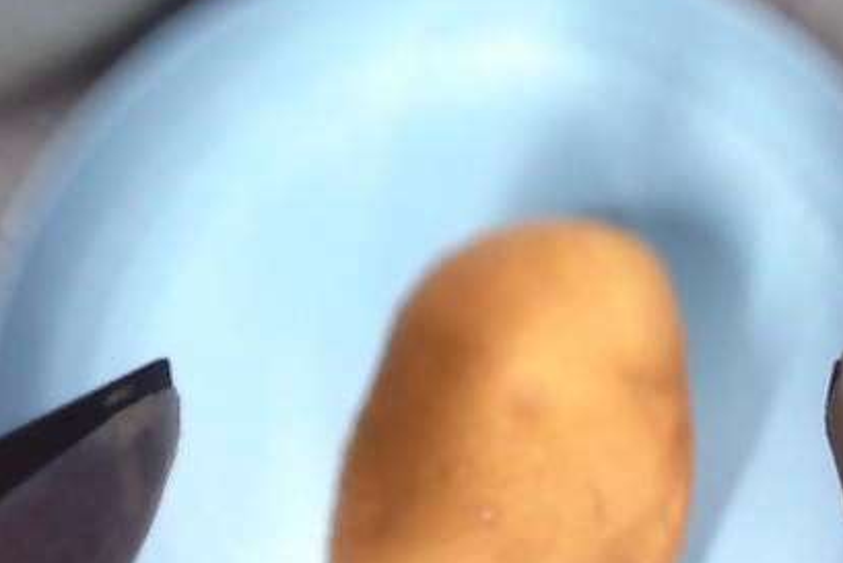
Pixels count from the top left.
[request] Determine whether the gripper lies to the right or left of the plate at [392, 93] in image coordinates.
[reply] Right
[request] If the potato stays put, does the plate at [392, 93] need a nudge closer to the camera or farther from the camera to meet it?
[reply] Closer
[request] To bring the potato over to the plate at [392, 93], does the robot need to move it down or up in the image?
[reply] Up
